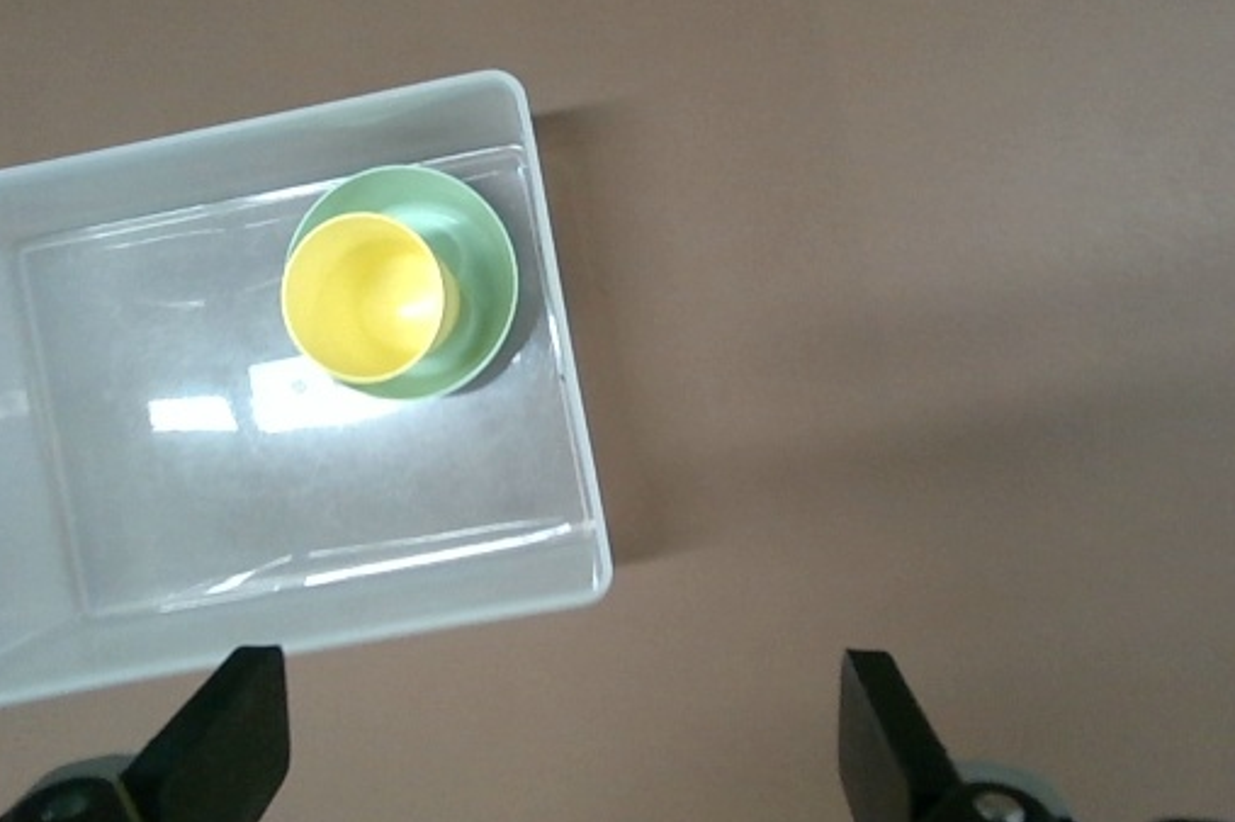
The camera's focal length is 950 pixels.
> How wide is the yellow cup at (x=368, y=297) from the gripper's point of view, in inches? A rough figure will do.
3
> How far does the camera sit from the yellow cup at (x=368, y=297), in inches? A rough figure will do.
17
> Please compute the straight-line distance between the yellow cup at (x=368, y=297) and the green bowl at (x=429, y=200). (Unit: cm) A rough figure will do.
6
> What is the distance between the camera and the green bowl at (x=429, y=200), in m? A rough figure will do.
0.47
